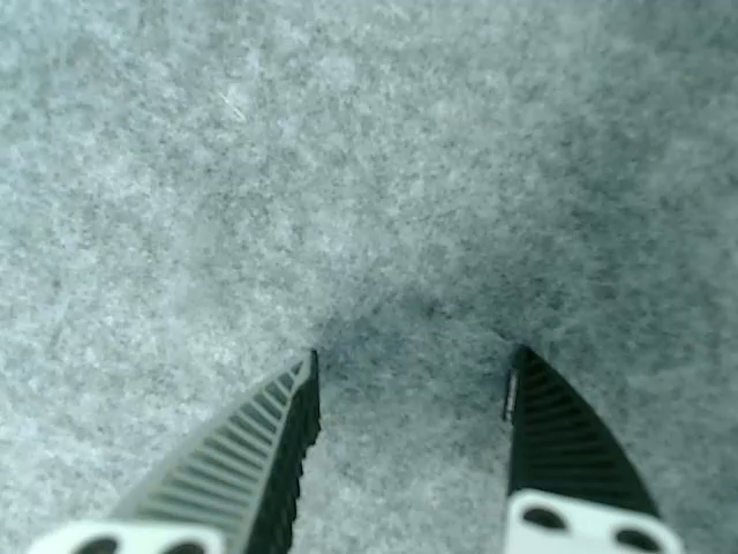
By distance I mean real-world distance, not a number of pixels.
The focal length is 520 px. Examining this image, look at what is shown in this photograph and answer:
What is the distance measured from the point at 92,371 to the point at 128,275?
2.7 centimetres

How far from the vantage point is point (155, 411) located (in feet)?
0.427

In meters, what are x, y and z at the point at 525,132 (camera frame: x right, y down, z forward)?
(0.035, -0.028, 0.108)

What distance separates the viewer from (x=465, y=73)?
10.6 cm

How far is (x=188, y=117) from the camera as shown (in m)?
0.111

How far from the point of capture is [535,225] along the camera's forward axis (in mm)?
113

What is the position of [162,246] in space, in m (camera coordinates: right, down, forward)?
(-0.044, -0.005, 0.119)

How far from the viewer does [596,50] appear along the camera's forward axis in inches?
4.06

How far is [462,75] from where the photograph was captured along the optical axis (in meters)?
0.106

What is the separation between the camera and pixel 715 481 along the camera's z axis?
0.125 m

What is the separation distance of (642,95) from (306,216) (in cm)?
7.3

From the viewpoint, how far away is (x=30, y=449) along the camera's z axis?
0.136 meters

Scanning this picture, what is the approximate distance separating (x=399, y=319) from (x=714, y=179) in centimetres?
7.1

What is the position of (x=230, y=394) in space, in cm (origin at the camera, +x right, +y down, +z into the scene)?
(-3.1, 3.0, 12.7)

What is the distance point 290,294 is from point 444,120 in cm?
5.1

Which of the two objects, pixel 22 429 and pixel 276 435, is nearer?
pixel 276 435

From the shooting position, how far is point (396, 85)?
0.351ft

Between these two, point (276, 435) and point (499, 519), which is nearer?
point (276, 435)

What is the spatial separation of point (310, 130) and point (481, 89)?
1.41 inches
